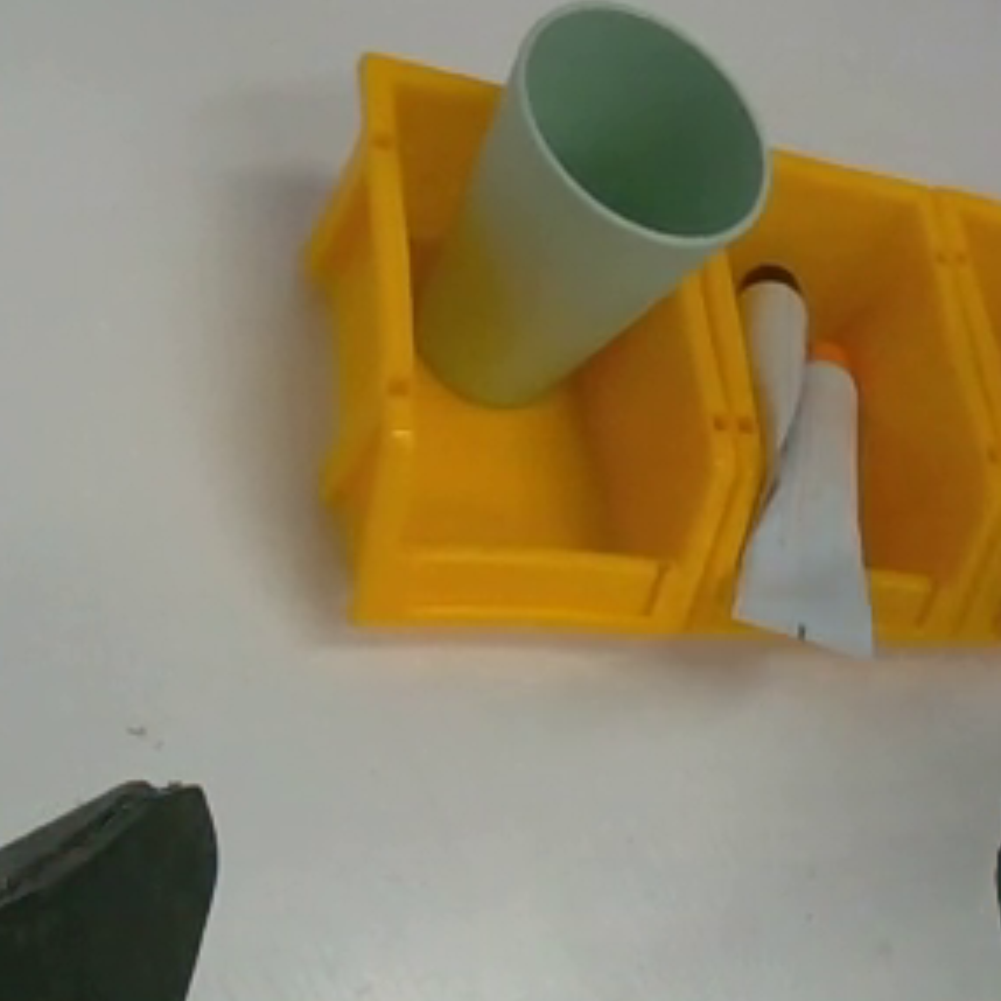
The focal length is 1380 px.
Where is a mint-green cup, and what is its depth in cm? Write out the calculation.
Pixel: (628, 162)
Endpoints: (527, 400), (681, 32)
Span in the image = √((681 - 527)² + (400 - 32)²) = 399 px
True span ≈ 13.3 cm
Distance from the camera = focal length · true span / span in the image = 1380 · 13.3 / 399 = 46.0 cm
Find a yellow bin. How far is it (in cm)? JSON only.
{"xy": [572, 509], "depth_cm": 50.8}
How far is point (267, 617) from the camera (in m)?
0.444
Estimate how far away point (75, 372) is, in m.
0.444
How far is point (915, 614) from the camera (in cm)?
52.4
